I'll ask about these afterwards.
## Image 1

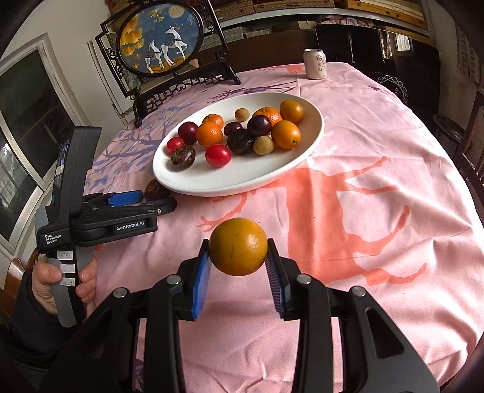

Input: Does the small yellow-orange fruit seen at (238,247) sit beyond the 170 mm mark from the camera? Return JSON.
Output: {"value": false}
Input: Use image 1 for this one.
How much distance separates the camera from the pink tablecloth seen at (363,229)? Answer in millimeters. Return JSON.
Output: {"value_mm": 140}
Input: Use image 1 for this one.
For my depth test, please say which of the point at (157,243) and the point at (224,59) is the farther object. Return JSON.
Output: {"value": "point at (224,59)"}
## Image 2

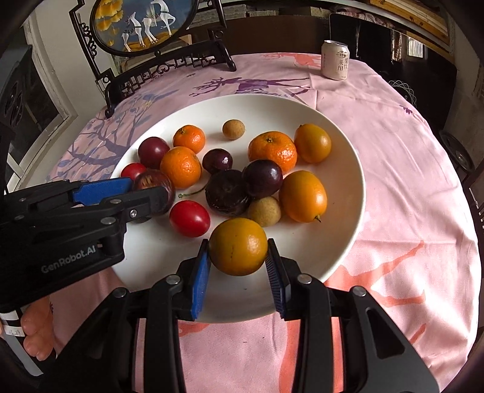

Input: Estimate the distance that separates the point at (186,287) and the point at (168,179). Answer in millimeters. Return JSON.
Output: {"value_mm": 103}
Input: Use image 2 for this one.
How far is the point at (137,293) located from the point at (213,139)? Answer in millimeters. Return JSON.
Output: {"value_mm": 190}
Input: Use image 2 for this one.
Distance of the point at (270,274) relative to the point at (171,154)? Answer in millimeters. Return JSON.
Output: {"value_mm": 132}
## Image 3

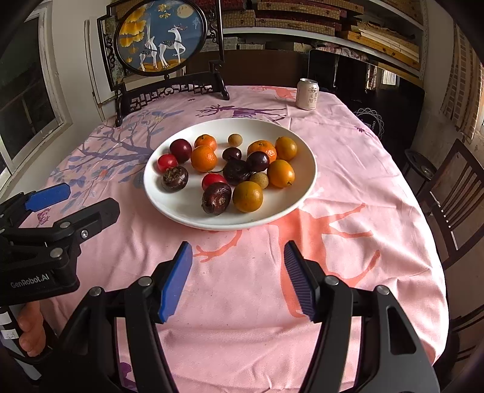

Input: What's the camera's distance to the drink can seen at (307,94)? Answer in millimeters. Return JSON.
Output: {"value_mm": 445}
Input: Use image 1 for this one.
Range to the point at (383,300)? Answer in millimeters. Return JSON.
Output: {"value_mm": 92}
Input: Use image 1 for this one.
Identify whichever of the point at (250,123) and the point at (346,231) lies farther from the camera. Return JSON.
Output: {"value": "point at (250,123)"}
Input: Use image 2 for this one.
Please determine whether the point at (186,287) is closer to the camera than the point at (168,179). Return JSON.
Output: {"value": true}
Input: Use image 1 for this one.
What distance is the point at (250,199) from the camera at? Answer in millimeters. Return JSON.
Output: {"value_mm": 203}
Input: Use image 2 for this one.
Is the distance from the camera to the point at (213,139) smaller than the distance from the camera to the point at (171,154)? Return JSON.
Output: {"value": false}
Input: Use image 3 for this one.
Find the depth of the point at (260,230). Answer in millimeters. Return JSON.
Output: {"value_mm": 219}
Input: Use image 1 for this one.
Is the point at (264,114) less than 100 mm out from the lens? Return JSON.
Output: {"value": false}
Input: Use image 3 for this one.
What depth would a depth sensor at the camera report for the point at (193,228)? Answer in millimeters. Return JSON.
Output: {"value_mm": 222}
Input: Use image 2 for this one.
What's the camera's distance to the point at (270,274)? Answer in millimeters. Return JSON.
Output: {"value_mm": 99}
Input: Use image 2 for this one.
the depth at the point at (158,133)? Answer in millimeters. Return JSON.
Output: {"value_mm": 220}
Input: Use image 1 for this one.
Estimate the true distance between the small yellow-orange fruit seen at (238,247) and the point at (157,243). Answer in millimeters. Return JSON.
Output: {"value_mm": 137}
